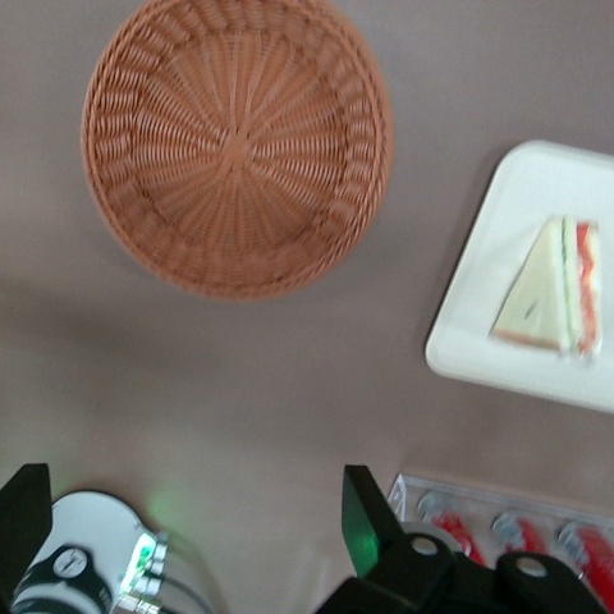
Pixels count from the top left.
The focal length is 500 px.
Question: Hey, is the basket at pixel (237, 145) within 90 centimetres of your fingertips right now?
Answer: Yes

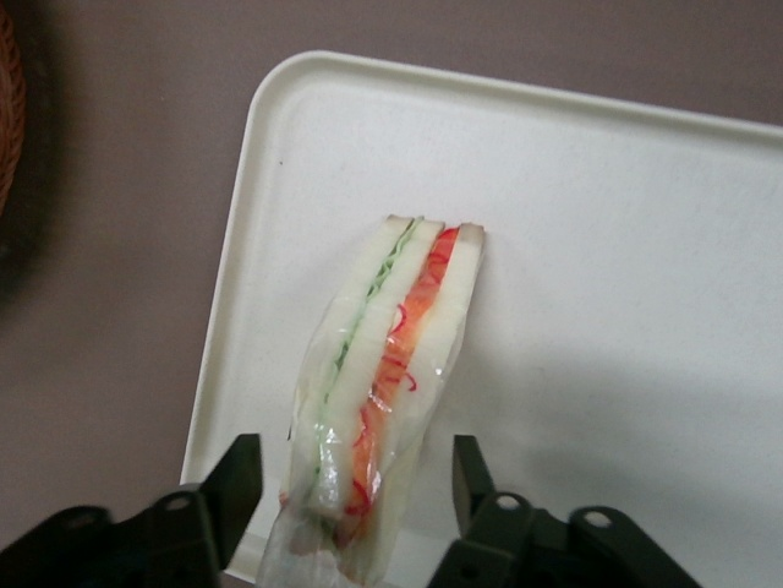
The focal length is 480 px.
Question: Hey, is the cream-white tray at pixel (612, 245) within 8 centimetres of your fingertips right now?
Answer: No

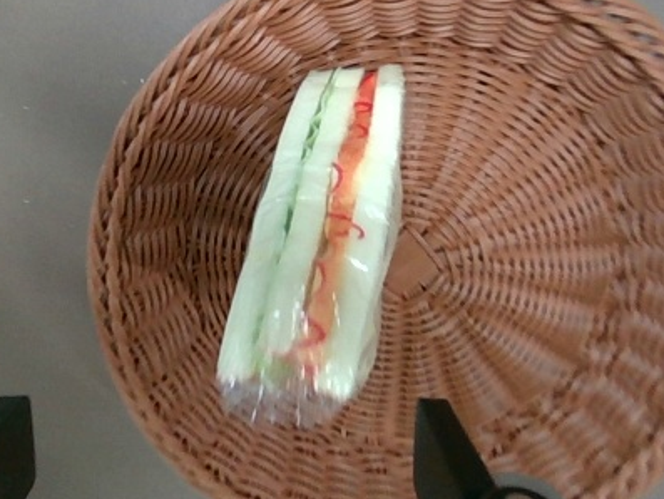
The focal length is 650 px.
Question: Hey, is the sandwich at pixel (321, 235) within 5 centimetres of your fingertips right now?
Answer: No

